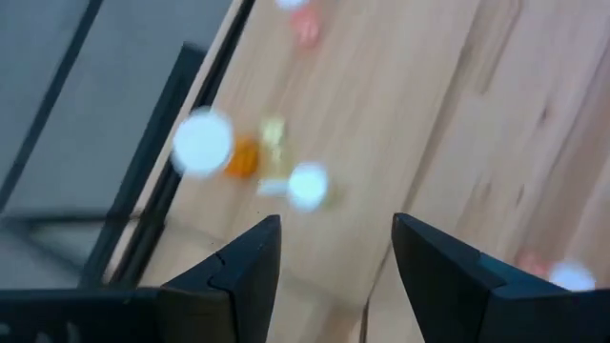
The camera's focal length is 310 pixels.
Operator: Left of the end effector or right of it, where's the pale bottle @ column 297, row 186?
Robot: It's left for the pale bottle @ column 297, row 186.
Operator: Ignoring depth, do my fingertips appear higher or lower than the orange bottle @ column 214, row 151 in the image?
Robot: In the image, the fingertips appear lower than the orange bottle @ column 214, row 151.
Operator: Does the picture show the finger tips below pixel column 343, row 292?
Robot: No.
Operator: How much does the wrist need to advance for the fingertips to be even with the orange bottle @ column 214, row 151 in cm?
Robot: 11.2 centimetres along the approach axis.
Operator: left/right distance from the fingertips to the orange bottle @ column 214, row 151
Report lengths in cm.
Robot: Should be 7.6 centimetres to the left.
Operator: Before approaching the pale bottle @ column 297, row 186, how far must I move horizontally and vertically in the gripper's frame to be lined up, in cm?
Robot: Move 1.7 centimetres to the left and 2.2 centimetres down.
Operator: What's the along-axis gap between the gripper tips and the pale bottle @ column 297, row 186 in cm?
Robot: 9.2 centimetres ahead.
